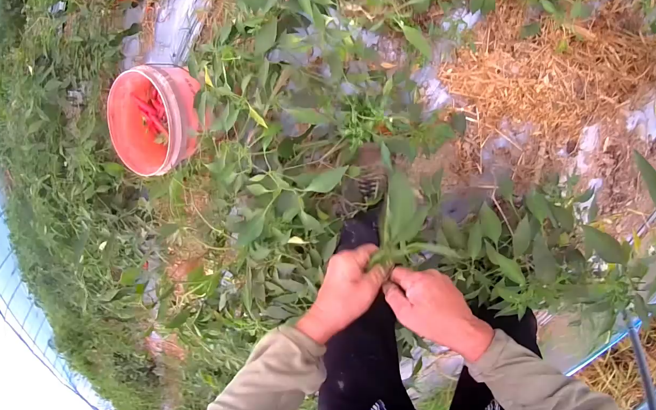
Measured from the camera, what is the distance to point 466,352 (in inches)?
11.42

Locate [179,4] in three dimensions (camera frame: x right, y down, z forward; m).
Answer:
(-0.520, -0.629, 0.854)

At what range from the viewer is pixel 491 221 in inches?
21.24

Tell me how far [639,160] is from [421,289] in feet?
0.82

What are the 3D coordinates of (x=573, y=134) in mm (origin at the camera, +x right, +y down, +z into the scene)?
(637, -171, 667)

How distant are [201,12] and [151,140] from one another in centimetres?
44.0

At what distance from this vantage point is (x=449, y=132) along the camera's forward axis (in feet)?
2.54

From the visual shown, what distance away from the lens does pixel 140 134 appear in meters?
0.89

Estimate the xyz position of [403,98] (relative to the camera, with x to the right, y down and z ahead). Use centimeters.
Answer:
(17.4, -24.7, 72.5)

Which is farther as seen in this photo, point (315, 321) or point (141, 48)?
point (141, 48)

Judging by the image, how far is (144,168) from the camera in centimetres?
85.2

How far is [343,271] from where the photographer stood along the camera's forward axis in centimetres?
35.8

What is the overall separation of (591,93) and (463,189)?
1.429 feet

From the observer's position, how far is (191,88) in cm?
78.3

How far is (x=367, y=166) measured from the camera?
2.709 feet

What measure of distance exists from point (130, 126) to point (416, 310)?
3.100 ft

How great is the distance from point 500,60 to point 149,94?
38.74 inches

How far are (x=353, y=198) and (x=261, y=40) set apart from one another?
0.46 meters

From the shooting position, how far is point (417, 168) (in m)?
0.84
